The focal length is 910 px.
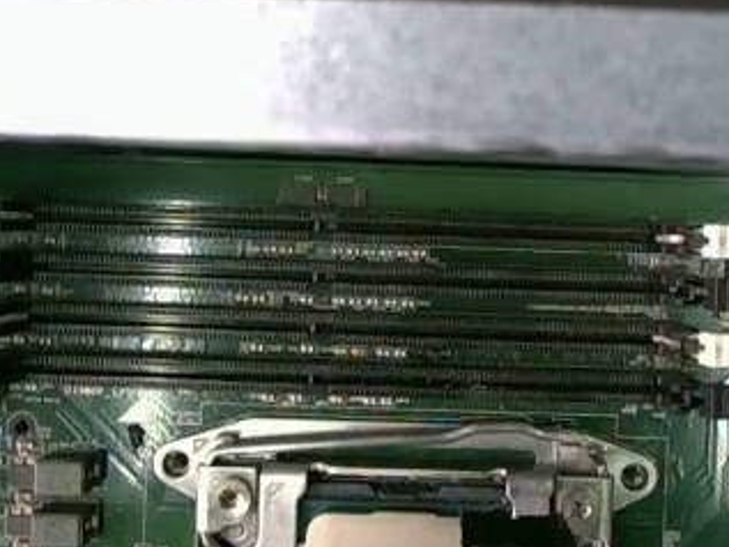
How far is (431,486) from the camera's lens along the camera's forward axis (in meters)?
0.19

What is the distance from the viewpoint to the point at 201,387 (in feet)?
0.62

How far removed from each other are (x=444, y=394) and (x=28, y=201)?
0.305 ft

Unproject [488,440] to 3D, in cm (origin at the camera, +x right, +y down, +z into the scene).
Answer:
(2.6, 3.4, 18.7)

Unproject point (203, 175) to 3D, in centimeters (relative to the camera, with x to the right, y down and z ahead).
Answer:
(-3.3, -2.0, 19.0)

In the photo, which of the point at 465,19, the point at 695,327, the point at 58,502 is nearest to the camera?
the point at 465,19

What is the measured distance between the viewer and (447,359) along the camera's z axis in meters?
0.19

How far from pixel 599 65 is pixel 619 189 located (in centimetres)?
15.2

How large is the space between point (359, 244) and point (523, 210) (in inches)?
1.35

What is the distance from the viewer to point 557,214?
184 mm

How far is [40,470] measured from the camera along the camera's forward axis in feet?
0.62

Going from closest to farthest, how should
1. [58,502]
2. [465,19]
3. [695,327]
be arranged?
[465,19] → [695,327] → [58,502]

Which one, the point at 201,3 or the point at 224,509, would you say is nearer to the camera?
the point at 201,3

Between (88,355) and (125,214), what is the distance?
0.097 ft

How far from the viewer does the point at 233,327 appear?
0.622 ft

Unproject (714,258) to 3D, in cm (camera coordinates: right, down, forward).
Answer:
(6.7, -0.3, 16.8)

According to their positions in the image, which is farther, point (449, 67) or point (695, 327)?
point (695, 327)

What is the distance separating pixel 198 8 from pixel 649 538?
6.94 inches

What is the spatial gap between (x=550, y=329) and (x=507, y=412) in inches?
0.76

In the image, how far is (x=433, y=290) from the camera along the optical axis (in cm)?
18.7

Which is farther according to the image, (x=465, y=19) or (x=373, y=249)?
(x=373, y=249)

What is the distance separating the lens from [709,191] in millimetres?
182

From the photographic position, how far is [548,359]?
0.19 meters
